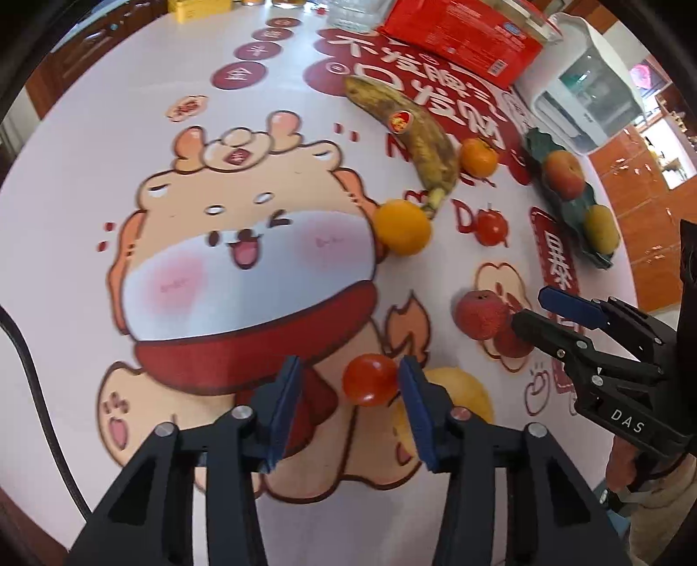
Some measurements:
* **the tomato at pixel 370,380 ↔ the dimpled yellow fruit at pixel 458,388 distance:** 4.2 centimetres
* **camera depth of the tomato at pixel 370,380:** 11.8 centimetres
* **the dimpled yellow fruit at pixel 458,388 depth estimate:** 11.4 centimetres
